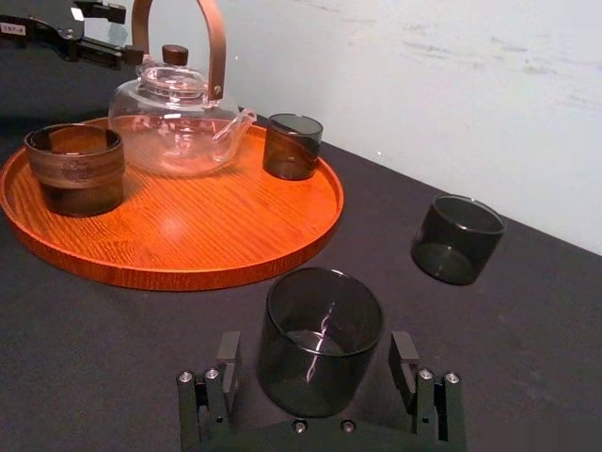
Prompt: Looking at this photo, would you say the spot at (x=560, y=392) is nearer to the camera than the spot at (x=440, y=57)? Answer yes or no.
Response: Yes.

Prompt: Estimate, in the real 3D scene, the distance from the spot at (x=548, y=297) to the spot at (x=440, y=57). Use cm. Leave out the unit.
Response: 31.0

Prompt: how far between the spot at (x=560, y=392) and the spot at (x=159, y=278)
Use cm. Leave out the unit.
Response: 29.0

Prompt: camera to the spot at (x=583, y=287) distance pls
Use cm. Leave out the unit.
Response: 36.9

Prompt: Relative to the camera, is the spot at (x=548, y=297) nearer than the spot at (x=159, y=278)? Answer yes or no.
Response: No.

